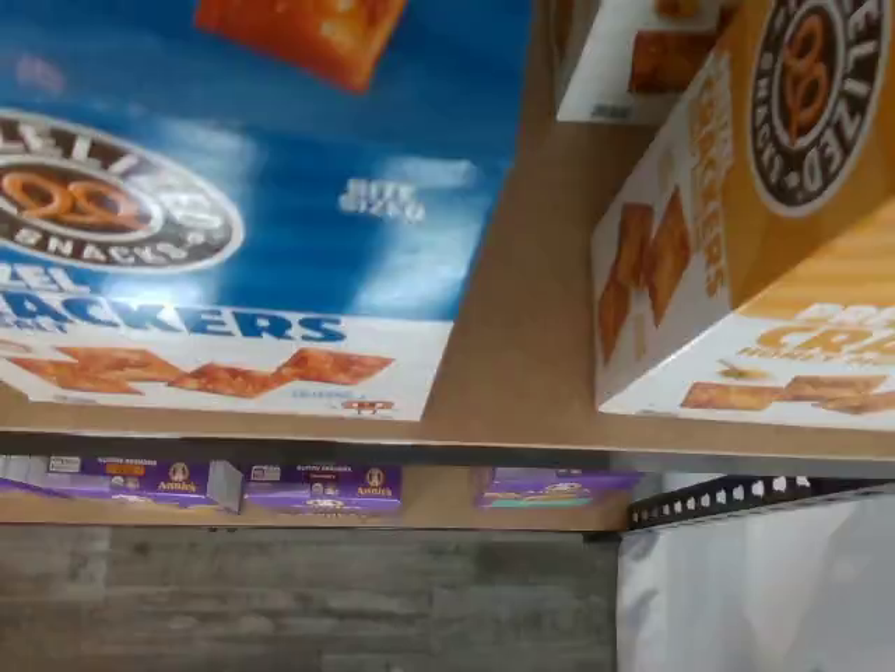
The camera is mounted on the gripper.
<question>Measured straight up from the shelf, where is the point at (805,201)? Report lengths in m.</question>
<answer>0.171</answer>
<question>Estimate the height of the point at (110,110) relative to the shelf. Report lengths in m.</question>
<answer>0.211</answer>
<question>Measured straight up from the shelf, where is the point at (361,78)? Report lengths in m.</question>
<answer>0.215</answer>
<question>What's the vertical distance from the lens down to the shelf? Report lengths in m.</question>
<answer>0.317</answer>
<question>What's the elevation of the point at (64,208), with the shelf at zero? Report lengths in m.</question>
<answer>0.176</answer>
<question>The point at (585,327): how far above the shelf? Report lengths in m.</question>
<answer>0.000</answer>
